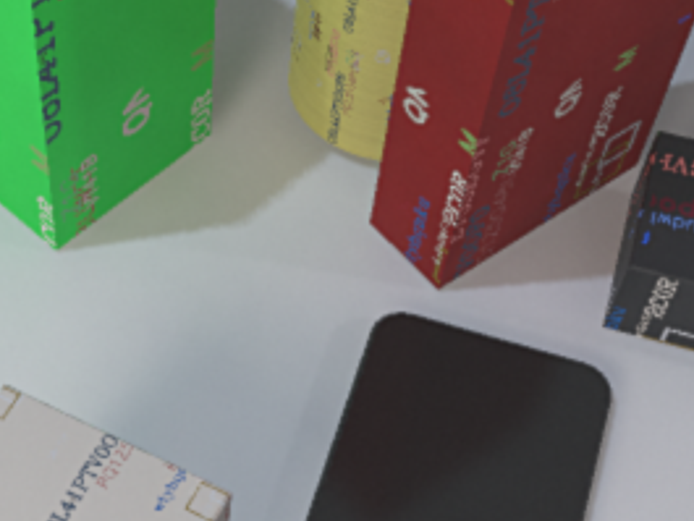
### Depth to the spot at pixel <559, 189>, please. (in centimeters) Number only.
51.3

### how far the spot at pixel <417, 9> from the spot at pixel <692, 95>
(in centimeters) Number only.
17.0

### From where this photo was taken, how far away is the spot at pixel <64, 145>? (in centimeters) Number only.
46.3

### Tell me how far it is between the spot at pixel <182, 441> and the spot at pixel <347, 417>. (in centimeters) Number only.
5.2

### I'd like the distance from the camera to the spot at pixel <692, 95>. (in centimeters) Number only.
56.9

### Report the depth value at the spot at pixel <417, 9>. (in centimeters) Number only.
43.6

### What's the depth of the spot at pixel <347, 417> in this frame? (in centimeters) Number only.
46.2

